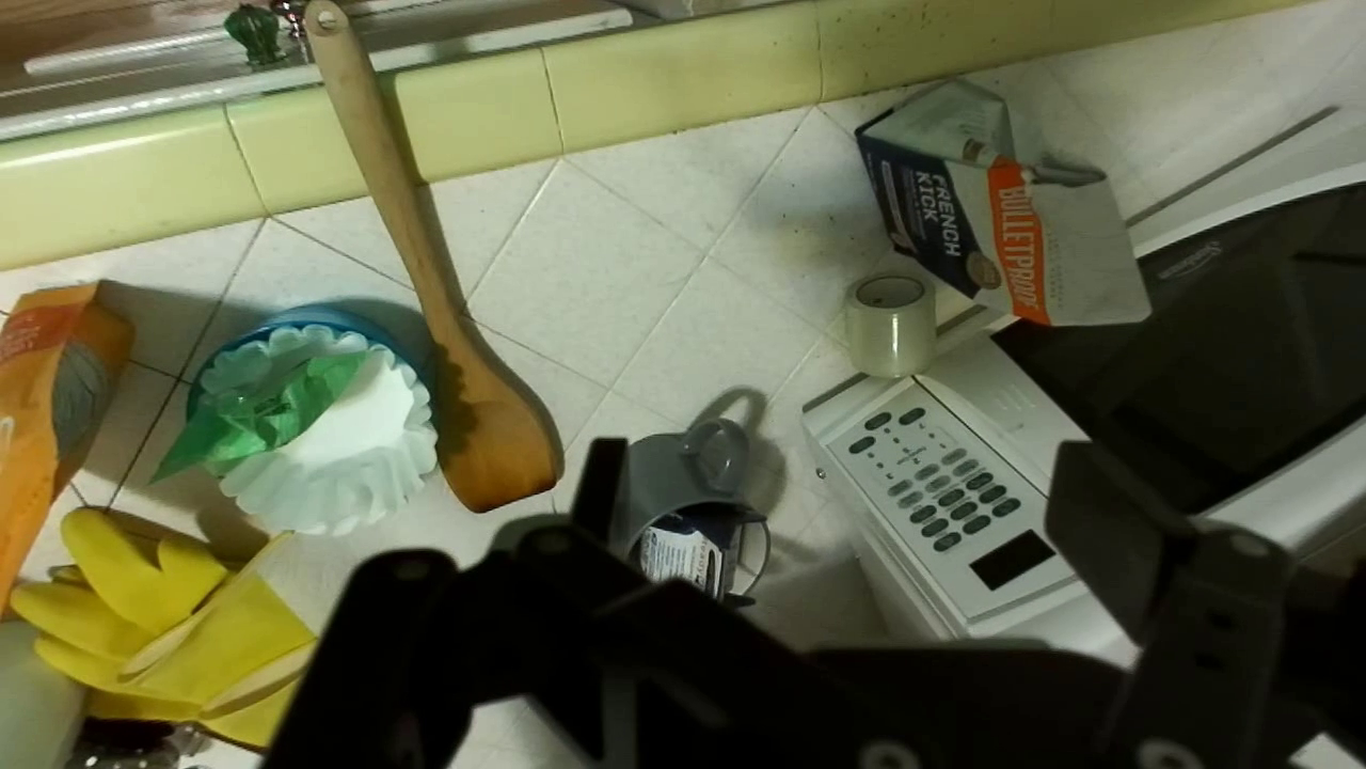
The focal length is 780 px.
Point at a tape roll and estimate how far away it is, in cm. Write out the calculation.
Position in the image: (889, 333)
Edges: (887, 273), (894, 379)
Size in pixels = √((894 − 887)² + (379 − 273)²) = 106 px
Physical size ≈ 7.1 cm
Depth = focal length × physical size ÷ size in pixels = 780 × 7.1 ÷ 106 = 52.2 cm
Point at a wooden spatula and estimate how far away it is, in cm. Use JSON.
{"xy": [461, 347], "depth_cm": 45.4}
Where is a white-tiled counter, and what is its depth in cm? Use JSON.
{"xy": [640, 246], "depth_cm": 46.7}
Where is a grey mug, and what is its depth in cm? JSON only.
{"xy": [678, 465], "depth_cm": 50.1}
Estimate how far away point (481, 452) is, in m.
0.496
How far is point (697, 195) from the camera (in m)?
0.463
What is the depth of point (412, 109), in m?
0.391
